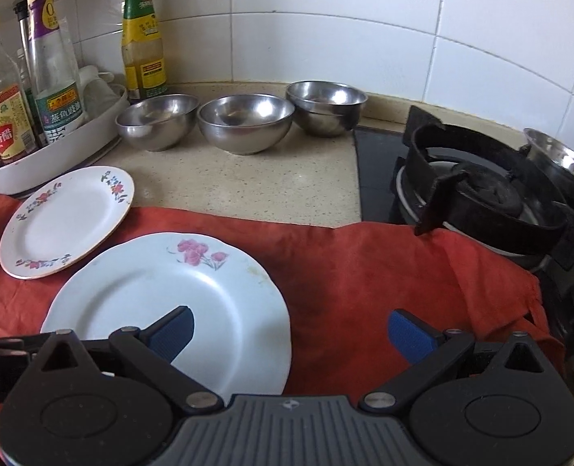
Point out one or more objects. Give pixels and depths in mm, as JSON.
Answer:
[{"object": "lower-frame plate", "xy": [158, 291], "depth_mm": 198}]

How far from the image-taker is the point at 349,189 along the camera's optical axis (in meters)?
0.31

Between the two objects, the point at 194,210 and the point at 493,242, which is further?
the point at 194,210

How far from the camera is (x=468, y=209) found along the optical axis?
21.2 centimetres

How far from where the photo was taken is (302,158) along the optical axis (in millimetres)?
356

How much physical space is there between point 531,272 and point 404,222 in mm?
142

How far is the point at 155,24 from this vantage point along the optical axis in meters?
0.36

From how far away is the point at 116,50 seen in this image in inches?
16.90

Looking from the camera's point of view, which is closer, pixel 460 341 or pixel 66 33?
pixel 460 341

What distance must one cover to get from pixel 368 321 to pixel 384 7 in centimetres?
44.2

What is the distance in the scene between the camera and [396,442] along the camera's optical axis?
42mm

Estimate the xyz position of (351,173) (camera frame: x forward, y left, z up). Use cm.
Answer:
(33.5, -7.3, 6.8)

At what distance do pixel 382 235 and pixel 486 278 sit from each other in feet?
0.30

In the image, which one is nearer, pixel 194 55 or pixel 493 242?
pixel 493 242

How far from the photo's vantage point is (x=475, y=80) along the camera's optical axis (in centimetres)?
39.3

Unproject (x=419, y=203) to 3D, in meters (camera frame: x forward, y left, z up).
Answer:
(0.273, -0.128, 0.029)

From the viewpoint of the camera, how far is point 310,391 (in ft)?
0.51

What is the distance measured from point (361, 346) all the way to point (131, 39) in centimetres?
49.0
